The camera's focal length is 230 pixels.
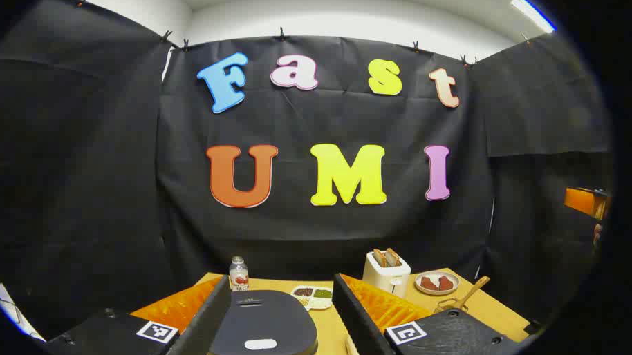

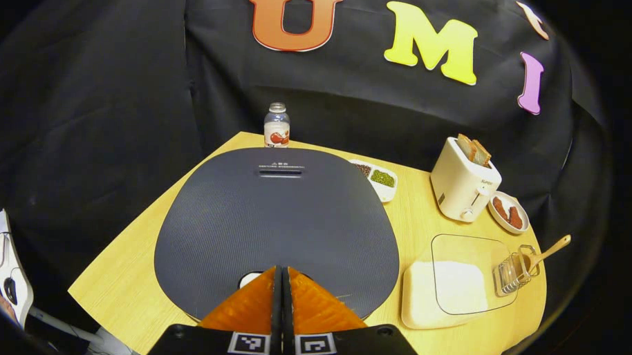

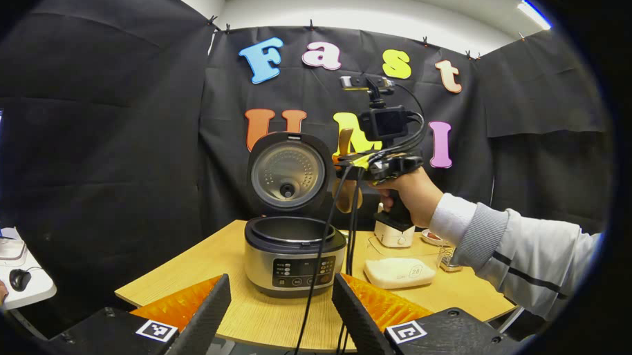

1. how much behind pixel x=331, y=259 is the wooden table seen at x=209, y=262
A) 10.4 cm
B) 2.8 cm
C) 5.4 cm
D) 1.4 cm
A
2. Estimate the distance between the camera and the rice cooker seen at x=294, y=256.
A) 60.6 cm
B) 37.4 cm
B
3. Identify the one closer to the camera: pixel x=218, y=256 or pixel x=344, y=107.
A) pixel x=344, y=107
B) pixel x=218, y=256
B
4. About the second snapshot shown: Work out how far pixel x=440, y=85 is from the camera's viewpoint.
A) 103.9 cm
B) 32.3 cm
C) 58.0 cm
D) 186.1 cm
C
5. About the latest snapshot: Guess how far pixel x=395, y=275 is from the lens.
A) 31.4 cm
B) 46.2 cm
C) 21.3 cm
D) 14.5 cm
B
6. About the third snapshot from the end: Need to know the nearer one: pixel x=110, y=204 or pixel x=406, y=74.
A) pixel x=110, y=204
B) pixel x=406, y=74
A
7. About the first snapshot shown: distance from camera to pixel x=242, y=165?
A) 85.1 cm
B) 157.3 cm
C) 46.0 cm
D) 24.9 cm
A
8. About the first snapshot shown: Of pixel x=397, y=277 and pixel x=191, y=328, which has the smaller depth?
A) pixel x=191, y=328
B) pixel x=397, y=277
A
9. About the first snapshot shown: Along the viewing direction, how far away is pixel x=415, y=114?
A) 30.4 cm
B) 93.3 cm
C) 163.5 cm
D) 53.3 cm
B
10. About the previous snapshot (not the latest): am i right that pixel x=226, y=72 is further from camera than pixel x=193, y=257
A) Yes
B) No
A
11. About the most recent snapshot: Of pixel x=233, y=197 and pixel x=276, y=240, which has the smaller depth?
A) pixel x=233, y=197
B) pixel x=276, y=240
B
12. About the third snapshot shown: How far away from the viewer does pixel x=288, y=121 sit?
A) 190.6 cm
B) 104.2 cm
B
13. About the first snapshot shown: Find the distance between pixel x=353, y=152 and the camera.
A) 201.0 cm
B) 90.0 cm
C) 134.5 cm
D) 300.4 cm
B
